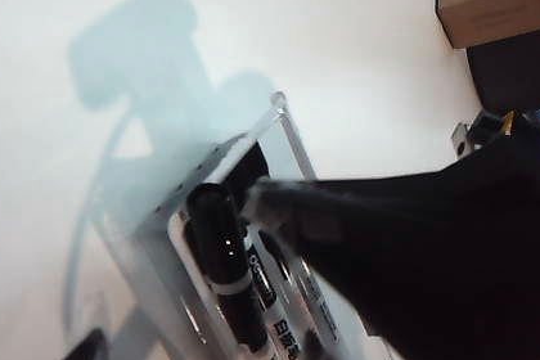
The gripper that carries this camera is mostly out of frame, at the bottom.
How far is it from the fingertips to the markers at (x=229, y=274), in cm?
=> 9.4 cm
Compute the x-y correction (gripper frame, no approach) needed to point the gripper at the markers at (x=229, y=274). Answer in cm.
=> left 0.1 cm; down 5.6 cm
